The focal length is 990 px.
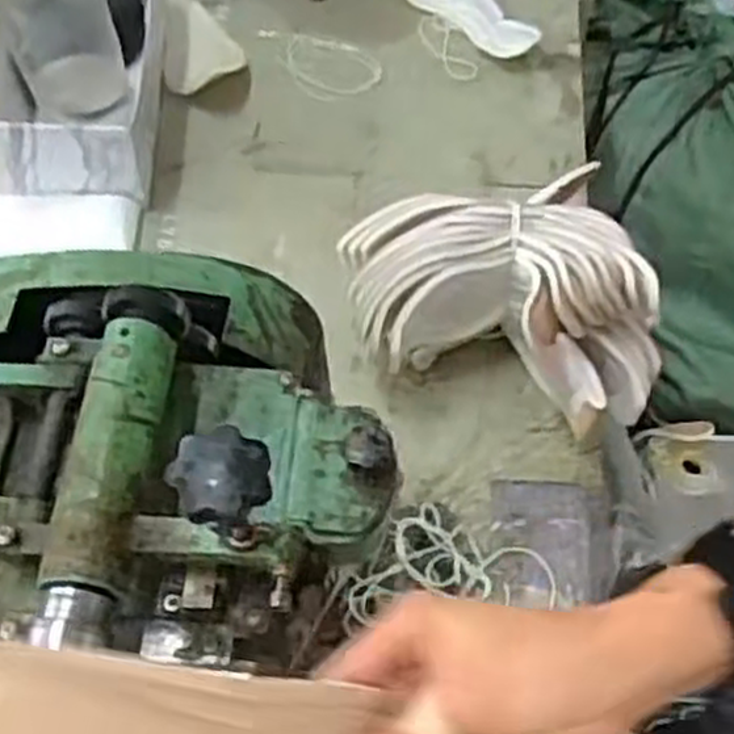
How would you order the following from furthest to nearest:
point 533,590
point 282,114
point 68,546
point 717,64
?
point 717,64
point 282,114
point 533,590
point 68,546

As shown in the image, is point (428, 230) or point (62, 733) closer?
point (62, 733)

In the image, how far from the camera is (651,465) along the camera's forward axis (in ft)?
3.72

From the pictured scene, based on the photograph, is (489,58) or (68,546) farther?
(489,58)

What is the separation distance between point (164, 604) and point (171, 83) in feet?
2.17

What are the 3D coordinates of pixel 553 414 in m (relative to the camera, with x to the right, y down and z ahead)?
(0.146, 0.037, 0.770)

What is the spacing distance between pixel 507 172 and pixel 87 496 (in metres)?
0.62

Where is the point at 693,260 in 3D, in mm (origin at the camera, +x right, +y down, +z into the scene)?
(411, -134, 1242)

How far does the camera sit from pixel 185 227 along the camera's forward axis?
899mm

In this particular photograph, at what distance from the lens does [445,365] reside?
0.80 m

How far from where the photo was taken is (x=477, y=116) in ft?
3.20

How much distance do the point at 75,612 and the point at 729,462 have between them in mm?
900

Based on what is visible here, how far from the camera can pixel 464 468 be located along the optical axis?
73.7 centimetres

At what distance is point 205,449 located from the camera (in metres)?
0.37

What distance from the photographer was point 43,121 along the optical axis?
0.83 m

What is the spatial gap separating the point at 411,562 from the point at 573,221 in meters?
0.27

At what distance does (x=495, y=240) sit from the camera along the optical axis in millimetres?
724

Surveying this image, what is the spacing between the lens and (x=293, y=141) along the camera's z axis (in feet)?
3.12

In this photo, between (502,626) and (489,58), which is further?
(489,58)

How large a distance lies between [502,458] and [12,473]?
0.36 meters

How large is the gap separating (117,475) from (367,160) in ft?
1.90

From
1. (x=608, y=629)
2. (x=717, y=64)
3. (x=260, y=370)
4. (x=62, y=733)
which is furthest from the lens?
(x=717, y=64)

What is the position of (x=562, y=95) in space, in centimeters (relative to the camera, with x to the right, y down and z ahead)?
(19.0, -26.1, 97.6)
